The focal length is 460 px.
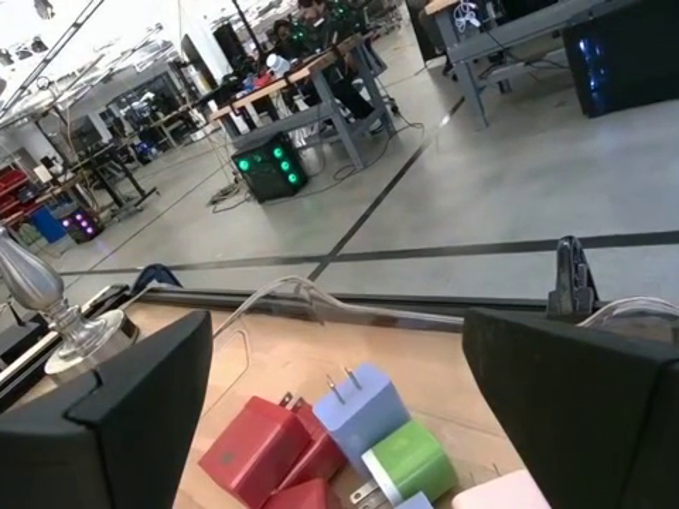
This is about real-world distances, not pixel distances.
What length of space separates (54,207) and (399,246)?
14.750 ft

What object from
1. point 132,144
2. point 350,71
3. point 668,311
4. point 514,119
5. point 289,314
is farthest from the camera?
point 132,144

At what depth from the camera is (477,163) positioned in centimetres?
264.5

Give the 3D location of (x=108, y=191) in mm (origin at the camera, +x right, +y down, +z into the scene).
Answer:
(-2659, -723, 5059)

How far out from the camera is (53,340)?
731mm

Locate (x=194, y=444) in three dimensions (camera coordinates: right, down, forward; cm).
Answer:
(-12.4, 16.2, 38.2)

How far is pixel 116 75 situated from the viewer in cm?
471.2

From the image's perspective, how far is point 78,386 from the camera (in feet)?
0.215

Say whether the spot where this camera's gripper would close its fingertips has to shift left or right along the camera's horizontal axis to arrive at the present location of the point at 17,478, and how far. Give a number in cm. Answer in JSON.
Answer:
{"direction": "left", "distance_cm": 3.2}

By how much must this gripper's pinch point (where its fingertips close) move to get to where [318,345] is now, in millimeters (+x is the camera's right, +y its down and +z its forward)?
(-21, 65, 311)

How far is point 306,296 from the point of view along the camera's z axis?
1.597 ft

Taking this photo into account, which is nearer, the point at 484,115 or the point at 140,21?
the point at 484,115

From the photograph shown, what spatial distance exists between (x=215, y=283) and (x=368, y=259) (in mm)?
1137

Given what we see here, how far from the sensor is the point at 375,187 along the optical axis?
3033 mm

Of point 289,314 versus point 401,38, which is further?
point 401,38

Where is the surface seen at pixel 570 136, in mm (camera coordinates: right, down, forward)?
(1157, -595, 2401)

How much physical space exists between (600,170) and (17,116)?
506.3 cm

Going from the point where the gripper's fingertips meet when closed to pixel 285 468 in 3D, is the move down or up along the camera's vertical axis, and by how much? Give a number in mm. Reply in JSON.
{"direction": "down", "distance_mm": 110}

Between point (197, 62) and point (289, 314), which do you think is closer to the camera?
point (289, 314)

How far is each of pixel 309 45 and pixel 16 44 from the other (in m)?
3.091

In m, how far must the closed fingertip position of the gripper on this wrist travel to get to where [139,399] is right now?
0.053

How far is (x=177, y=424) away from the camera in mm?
82

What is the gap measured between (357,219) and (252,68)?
5.608 feet

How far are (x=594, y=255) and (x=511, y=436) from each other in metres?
1.752

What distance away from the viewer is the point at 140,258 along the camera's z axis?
14.102 feet

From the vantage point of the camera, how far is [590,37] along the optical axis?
224.9cm

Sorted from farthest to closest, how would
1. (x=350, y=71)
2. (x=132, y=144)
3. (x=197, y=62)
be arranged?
(x=132, y=144)
(x=197, y=62)
(x=350, y=71)
